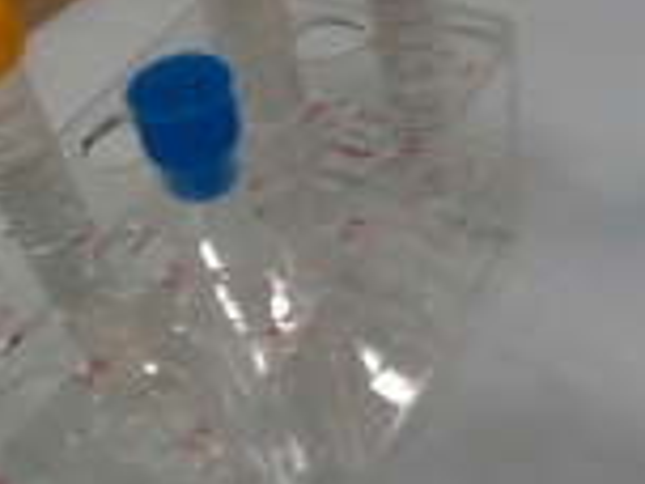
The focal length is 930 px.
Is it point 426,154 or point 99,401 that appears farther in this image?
point 426,154

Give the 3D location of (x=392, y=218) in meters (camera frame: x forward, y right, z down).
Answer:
(0.178, 0.013, -0.005)

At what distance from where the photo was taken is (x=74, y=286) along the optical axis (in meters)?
0.178

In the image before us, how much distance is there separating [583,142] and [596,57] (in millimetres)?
39

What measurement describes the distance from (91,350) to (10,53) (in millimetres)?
55

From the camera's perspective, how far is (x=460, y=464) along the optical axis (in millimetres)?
216

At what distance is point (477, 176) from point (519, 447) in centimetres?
6.8

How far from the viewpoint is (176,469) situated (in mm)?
150

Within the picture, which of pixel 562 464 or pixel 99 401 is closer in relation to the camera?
pixel 99 401

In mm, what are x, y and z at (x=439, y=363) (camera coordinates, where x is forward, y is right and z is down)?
(233, 28, 29)

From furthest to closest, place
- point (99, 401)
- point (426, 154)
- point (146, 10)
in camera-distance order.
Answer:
1. point (146, 10)
2. point (426, 154)
3. point (99, 401)

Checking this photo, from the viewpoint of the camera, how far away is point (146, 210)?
0.189 metres

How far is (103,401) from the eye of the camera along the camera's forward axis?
162 millimetres

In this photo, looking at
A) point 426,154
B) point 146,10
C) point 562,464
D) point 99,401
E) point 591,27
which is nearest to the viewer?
point 99,401

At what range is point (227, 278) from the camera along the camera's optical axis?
6.86 inches

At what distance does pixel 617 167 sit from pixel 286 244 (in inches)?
5.08

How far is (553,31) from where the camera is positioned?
308 millimetres

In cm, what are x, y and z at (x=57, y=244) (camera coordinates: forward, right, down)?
(18.3, -5.3, 0.0)

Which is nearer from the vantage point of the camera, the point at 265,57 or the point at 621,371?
the point at 265,57

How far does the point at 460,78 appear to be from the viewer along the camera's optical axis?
0.196m

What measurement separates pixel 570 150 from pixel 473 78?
87 millimetres

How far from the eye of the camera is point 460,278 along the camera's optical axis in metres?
0.238
